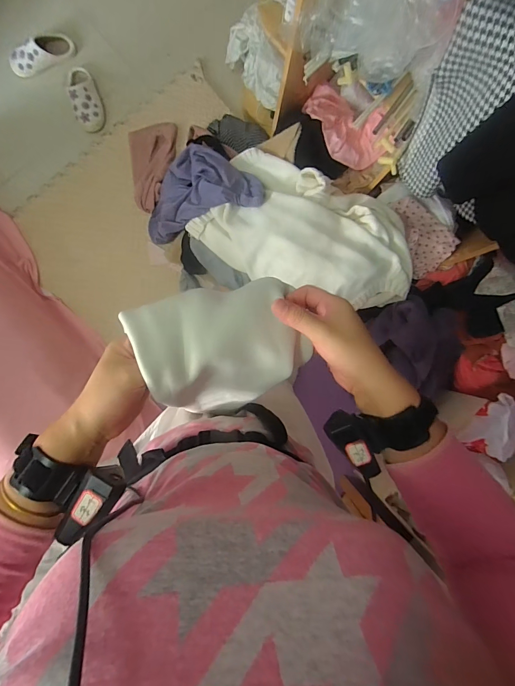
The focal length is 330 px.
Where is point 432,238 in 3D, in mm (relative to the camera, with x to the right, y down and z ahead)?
(683, -406, 1274)

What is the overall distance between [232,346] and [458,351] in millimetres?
1357

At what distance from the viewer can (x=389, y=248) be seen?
119.4 cm

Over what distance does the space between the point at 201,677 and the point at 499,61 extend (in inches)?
40.21

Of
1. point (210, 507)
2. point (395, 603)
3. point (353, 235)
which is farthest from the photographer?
point (353, 235)

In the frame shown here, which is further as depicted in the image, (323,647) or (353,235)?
(353,235)

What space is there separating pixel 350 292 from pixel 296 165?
0.514 meters

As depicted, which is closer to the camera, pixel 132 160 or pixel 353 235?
pixel 353 235

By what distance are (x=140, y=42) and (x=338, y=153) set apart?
1.058 m

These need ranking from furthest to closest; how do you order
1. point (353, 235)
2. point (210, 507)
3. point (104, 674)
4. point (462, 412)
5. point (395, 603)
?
1. point (462, 412)
2. point (353, 235)
3. point (210, 507)
4. point (395, 603)
5. point (104, 674)

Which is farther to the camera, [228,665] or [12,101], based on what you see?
[12,101]

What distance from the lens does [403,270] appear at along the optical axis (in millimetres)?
1205

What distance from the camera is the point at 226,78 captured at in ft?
4.777

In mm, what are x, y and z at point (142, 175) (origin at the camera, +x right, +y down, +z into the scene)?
(-476, -697, 1358)

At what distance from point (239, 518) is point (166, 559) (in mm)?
57

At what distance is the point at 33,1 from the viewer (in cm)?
142.3

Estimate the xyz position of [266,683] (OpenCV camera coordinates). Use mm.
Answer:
(4, 155, 149)

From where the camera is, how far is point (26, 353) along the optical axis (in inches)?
41.60

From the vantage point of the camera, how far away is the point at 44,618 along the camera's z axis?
17.7cm

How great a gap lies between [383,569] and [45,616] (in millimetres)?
196

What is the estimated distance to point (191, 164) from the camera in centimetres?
125.0

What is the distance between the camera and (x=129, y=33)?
1445mm

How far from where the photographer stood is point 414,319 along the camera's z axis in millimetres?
1228
